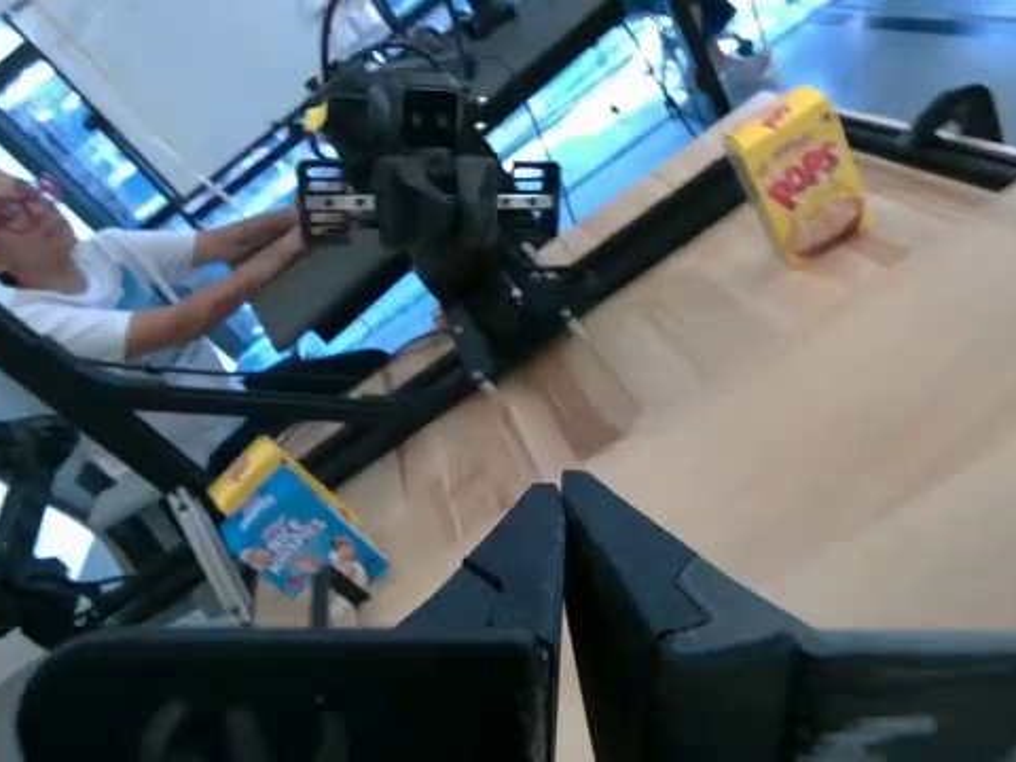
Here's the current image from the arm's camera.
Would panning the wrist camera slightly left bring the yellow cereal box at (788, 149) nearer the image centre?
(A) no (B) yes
(A) no
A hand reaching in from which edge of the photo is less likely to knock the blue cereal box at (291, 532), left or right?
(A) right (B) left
(A) right
